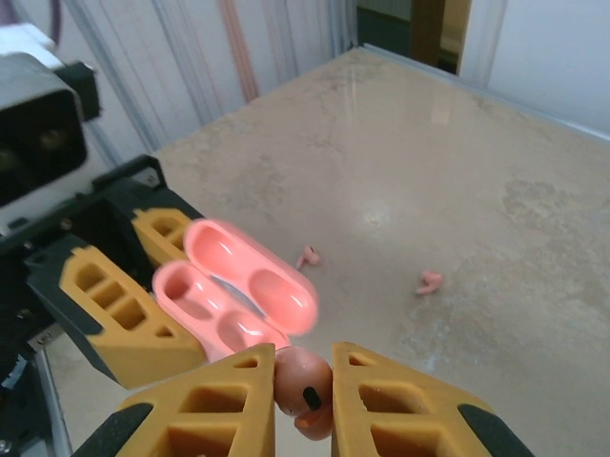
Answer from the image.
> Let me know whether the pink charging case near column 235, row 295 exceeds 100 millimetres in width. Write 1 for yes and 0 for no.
0
